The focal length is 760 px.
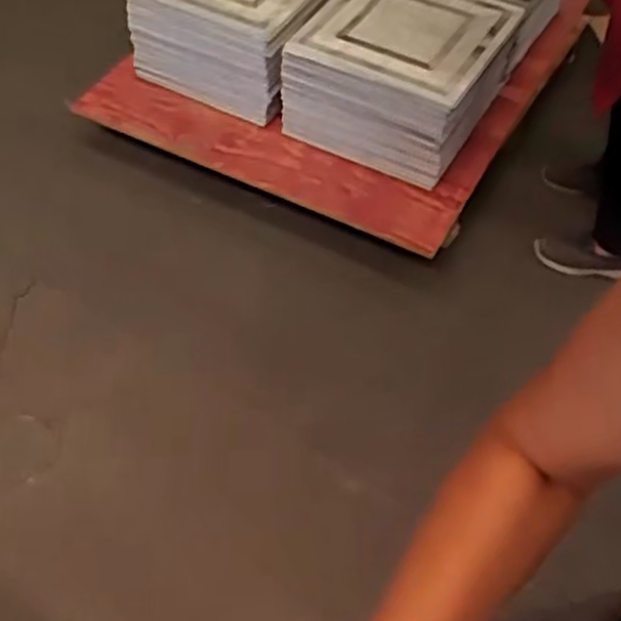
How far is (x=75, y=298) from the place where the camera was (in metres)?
1.639

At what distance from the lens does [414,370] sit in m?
1.652

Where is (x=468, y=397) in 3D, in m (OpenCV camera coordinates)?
(0.332, 0.182, 1.636)

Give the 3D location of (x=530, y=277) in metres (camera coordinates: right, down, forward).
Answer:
(0.480, -0.074, 1.699)

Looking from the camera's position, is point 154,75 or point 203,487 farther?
point 154,75

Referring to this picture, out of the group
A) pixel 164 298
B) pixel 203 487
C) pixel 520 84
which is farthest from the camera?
pixel 520 84

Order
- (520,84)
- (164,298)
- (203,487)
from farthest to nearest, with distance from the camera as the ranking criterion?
(520,84) > (164,298) > (203,487)

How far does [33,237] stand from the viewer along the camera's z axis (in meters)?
1.702

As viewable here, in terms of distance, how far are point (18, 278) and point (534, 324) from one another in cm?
112.5

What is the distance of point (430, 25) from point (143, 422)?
3.302ft

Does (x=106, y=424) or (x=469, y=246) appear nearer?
(x=106, y=424)

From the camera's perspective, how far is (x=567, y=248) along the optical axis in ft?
5.520

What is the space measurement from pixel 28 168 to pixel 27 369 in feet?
1.714

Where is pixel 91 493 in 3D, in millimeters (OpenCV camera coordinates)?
(-422, 352, 1467)

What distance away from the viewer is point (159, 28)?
1681mm

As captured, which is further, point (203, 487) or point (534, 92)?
point (534, 92)

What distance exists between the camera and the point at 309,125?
1.615 metres

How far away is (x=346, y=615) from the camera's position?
1346mm

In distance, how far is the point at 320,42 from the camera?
158.2cm

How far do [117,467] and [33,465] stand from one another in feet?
0.525

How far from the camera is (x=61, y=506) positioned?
144.6 cm

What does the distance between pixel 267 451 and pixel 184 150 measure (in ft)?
2.280

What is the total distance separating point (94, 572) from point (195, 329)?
520 millimetres
